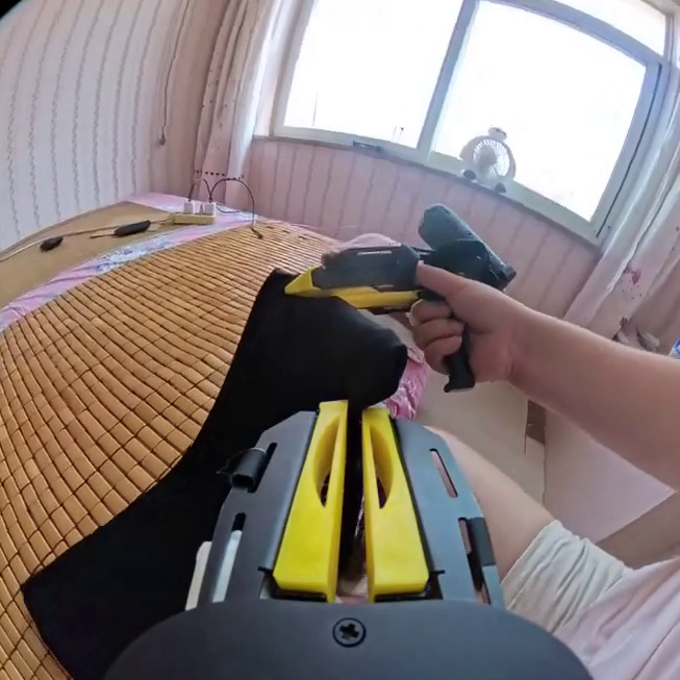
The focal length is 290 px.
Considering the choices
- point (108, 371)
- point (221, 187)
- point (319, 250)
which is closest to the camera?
point (108, 371)

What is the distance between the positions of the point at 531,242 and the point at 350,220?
1107mm

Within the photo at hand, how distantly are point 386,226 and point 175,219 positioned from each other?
1191 mm

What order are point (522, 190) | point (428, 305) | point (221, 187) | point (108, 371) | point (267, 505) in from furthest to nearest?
point (221, 187)
point (522, 190)
point (108, 371)
point (428, 305)
point (267, 505)

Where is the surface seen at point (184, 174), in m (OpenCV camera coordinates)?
(-1.238, -1.382, 2.043)

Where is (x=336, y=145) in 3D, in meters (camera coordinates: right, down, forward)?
(-0.039, -1.276, 1.731)

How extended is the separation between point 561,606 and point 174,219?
1.768 meters

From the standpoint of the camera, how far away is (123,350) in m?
0.537

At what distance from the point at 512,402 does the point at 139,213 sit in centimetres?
244.6

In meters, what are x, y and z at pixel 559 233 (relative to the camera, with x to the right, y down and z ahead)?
(1.178, -0.652, 1.316)

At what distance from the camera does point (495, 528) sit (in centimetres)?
25.8

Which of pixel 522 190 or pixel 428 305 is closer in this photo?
pixel 428 305

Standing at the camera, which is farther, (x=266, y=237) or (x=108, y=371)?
(x=266, y=237)

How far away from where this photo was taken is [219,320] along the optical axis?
67.0 cm

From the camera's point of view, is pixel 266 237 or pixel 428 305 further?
pixel 266 237

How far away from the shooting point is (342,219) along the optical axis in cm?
190.8

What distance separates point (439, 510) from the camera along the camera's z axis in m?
0.067

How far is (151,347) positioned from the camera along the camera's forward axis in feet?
1.826

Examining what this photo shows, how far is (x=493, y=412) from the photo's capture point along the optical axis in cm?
145.4

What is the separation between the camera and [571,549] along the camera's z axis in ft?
0.673

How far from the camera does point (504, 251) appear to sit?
1.502 meters

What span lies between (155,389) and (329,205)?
1.768m

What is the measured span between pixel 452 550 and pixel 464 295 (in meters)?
0.197
